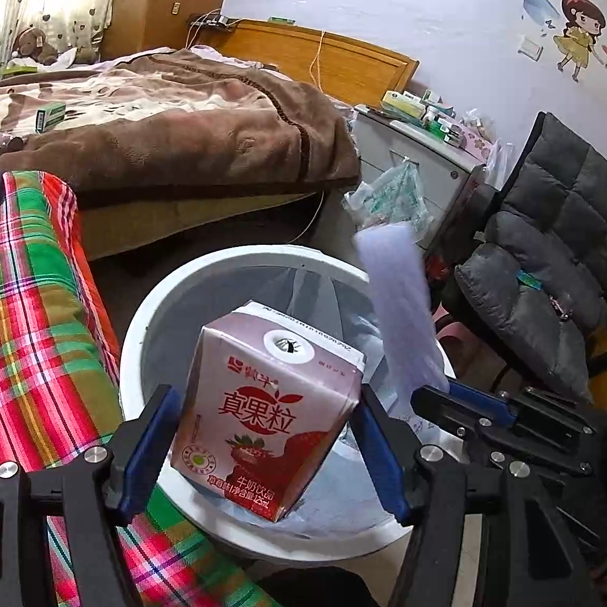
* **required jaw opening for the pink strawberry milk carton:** 5.2 cm
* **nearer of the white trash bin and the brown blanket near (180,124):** the white trash bin
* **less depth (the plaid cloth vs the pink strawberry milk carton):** the pink strawberry milk carton
